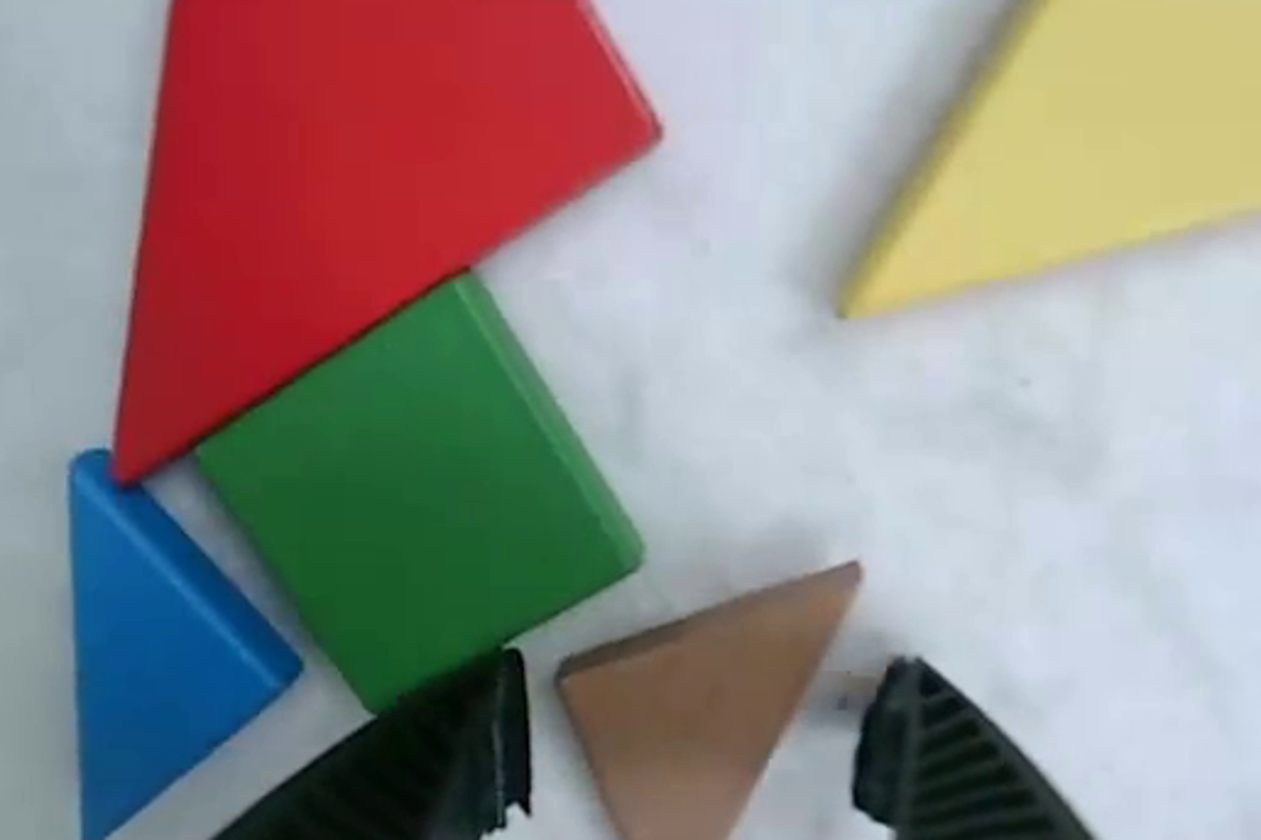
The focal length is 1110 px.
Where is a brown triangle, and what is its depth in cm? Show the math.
Position in the image: (699, 708)
Opposite edges: (581, 654), (769, 755)
Span in pixels = √((769 − 581)² + (755 − 654)²) = 213 px
Real span ≈ 2.4 cm
Depth = focal length × real span / span in pixels = 1110 × 2.4 / 213 = 12.5 cm
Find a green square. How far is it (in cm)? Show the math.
Position in the image: (417, 488)
Opposite edges: (330, 359), (508, 641)
Span in pixels = √((508 − 330)² + (641 − 359)²) = 333 px
Real span ≈ 3.7 cm
Depth = focal length × real span / span in pixels = 1110 × 3.7 / 333 = 12.3 cm
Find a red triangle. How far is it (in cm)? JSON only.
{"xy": [353, 148], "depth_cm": 11.4}
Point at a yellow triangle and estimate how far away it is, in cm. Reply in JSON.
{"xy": [1139, 123], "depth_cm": 10.3}
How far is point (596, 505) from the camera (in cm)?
12.0
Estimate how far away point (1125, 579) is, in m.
0.122
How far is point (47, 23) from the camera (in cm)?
12.3
